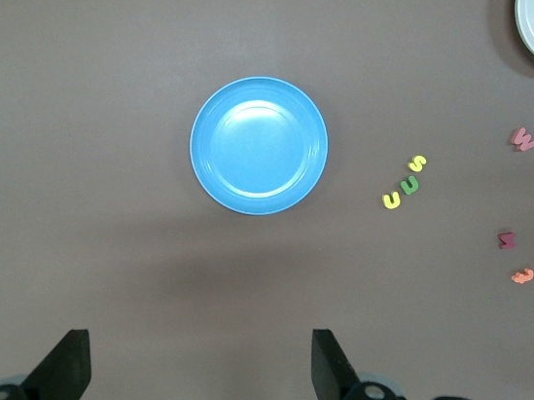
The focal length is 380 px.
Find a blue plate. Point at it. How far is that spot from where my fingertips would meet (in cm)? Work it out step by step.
Where the fingertips would meet: pixel (202, 337), depth: about 16.4 cm
Blue plate: pixel (258, 137), depth: about 55.7 cm
Forward = object depth - fingertip depth = 55.7 - 16.4 = 39.3 cm
Right of the fingertips: about 5.8 cm
Down from the fingertips: about -14.7 cm
Straight-line distance = sqrt(forward^2 + right^2 + down^2) = sqrt(39.3^2 + 5.8^2 + (-14.7)^2) = 42.4 cm
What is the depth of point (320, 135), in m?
0.54
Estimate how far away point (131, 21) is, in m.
0.53
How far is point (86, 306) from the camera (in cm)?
60.2
